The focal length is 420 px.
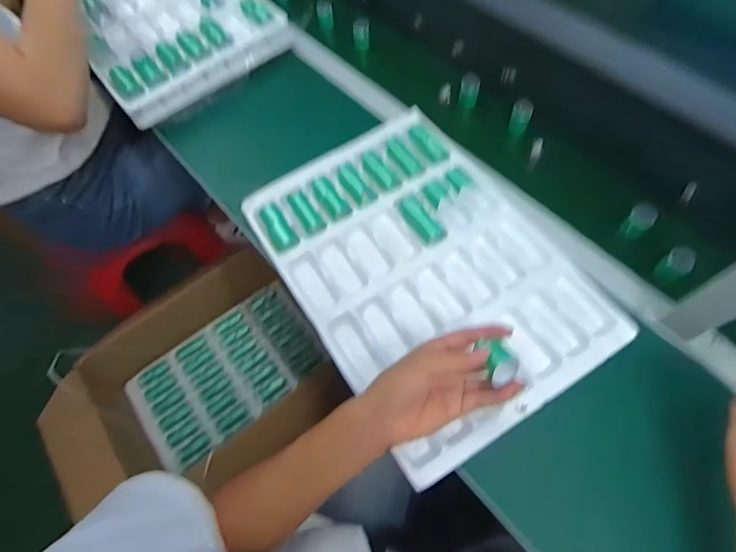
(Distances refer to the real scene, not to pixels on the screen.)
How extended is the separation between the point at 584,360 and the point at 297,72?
66.7 cm

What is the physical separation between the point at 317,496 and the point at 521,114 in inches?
24.03

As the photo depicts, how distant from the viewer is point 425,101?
0.75 m

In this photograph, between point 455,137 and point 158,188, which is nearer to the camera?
point 455,137

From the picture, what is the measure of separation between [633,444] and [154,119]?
32.75 inches

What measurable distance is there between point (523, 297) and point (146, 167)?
739 millimetres

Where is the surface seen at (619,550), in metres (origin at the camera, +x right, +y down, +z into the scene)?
(0.284, 0.310, 0.479)

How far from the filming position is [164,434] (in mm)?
1005

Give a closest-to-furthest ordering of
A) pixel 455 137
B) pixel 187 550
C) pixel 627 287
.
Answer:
pixel 187 550 < pixel 627 287 < pixel 455 137

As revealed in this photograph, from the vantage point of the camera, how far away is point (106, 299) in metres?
1.07

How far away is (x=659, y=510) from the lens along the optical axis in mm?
465

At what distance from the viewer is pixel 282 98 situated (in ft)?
2.52

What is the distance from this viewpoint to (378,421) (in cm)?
38.7

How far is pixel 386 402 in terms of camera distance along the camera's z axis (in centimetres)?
38.4

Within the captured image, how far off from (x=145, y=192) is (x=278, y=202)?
1.285 ft

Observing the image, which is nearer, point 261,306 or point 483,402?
point 483,402

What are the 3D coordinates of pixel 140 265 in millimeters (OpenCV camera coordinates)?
(-587, -28, 1094)

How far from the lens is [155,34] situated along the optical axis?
2.436 ft

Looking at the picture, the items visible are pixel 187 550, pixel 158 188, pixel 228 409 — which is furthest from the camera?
pixel 228 409

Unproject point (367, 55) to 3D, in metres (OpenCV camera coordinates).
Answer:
(-0.002, -0.419, 0.804)

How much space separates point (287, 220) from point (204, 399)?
64.2 cm

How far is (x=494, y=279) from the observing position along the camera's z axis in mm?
555

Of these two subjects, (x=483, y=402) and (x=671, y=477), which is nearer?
(x=483, y=402)
